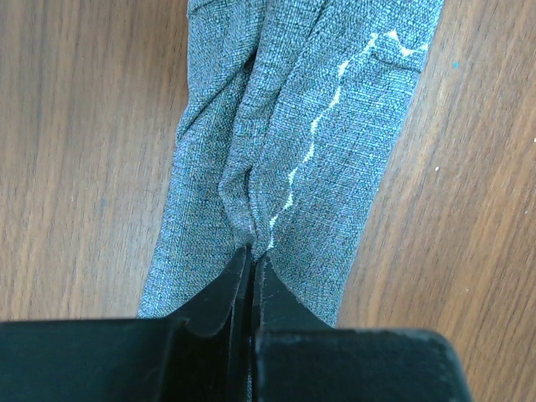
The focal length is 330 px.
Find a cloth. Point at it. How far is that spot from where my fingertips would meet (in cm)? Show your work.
Where the fingertips would meet: at (255, 257), depth: about 14.8 cm
Cloth: at (302, 84), depth: about 12.7 cm
Ahead = object depth - fingertip depth = 12.7 - 14.8 = -2.1 cm
Right of the fingertips: about 2.0 cm
Down from the fingertips: about -7.1 cm
Distance = sqrt(ahead^2 + right^2 + down^2) = sqrt((-2.1)^2 + 2.0^2 + (-7.1)^2) = 7.7 cm
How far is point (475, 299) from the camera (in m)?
0.17
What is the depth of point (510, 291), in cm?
16.6
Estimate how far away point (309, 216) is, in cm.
14.1
